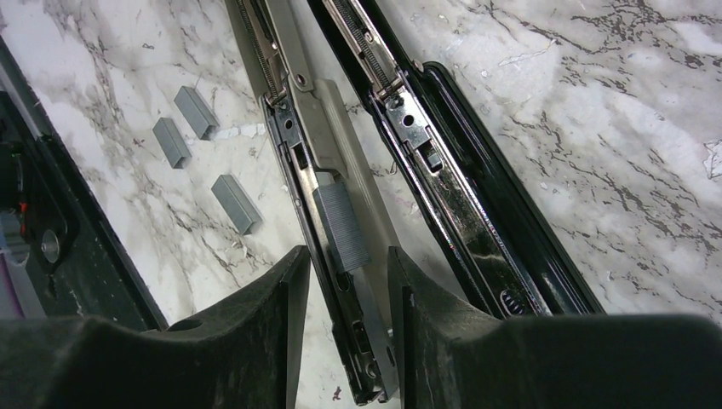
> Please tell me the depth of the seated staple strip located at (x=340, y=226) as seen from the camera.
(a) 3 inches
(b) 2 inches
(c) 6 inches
(c) 6 inches
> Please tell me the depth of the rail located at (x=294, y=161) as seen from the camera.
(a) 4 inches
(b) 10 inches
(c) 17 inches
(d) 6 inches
(d) 6 inches
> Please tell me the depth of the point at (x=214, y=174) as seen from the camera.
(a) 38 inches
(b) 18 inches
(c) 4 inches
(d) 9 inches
(d) 9 inches
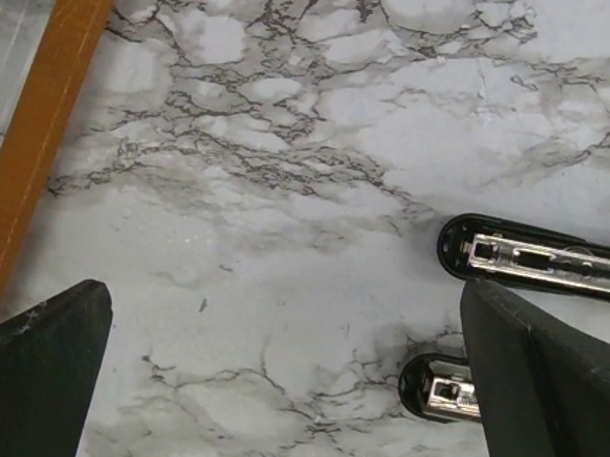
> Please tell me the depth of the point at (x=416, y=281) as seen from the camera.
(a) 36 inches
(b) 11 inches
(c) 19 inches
(b) 11 inches
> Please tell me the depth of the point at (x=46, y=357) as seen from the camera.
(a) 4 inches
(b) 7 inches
(a) 4 inches
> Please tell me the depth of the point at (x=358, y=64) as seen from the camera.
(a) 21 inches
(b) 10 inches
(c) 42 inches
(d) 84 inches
(b) 10 inches
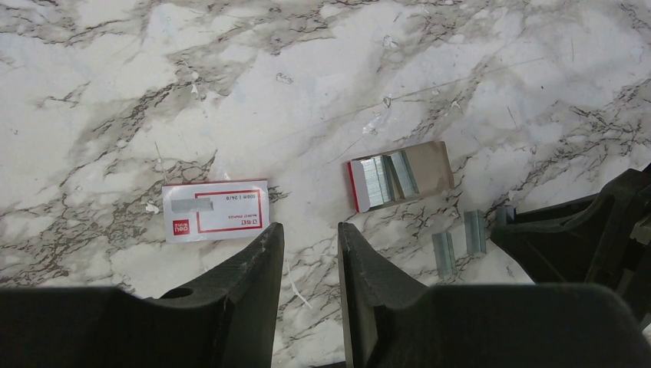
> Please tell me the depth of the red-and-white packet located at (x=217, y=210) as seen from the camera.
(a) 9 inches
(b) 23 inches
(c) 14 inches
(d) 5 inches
(a) 9 inches
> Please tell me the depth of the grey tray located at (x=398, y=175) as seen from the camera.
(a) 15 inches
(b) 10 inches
(b) 10 inches
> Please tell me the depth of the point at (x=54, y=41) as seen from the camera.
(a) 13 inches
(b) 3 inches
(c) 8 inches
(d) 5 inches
(c) 8 inches
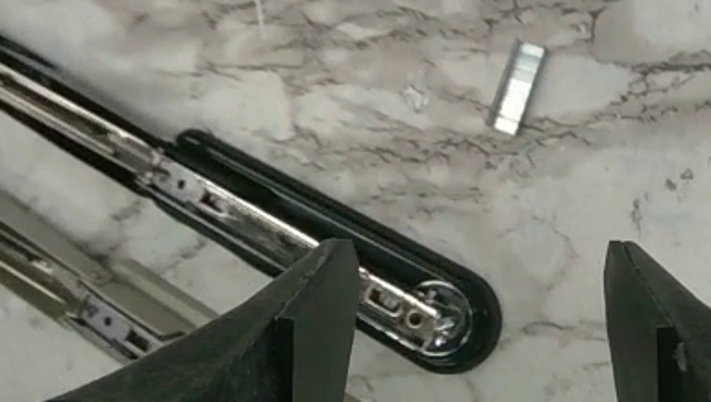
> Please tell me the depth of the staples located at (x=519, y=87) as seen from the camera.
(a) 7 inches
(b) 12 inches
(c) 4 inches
(b) 12 inches
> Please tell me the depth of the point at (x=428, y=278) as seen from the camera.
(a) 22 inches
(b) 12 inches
(b) 12 inches
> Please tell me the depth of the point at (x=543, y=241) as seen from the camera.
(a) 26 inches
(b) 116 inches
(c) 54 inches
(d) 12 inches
(d) 12 inches
